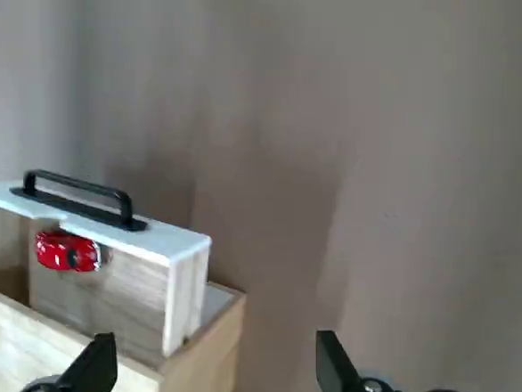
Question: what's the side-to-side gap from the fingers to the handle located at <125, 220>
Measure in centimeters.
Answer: 11.2 to the left

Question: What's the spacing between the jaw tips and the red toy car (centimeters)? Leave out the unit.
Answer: 33.3

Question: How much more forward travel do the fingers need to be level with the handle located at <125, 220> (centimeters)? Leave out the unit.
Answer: 21.5

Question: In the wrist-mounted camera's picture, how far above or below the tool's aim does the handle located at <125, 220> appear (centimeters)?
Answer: 2.2 up

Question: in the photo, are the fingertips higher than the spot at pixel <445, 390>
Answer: yes

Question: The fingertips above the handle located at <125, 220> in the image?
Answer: no

